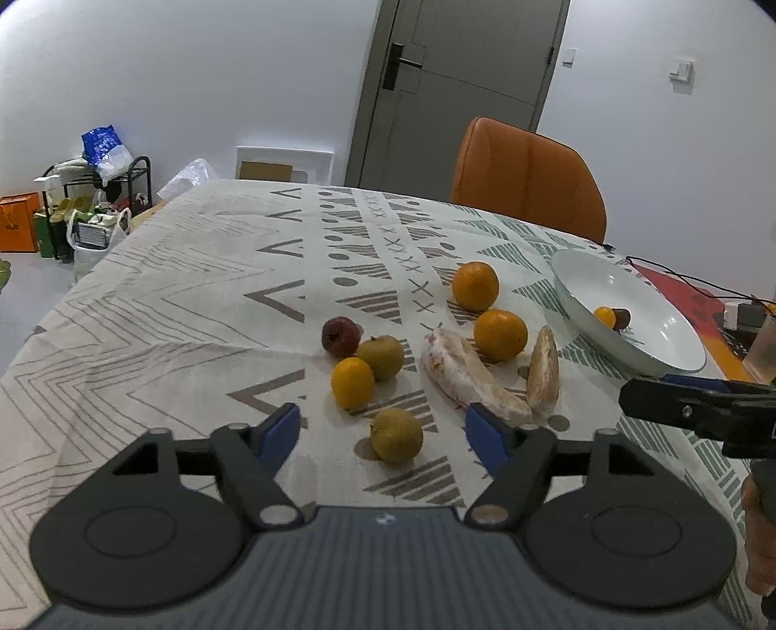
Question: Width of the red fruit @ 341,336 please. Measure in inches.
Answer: I'd put it at 1 inch.

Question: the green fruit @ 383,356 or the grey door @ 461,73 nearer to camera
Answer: The green fruit is in front.

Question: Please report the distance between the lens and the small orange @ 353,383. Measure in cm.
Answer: About 19 centimeters from the camera.

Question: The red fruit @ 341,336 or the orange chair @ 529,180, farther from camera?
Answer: The orange chair is further.

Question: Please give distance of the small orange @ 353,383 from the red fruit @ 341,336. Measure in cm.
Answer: It's about 4 centimeters.

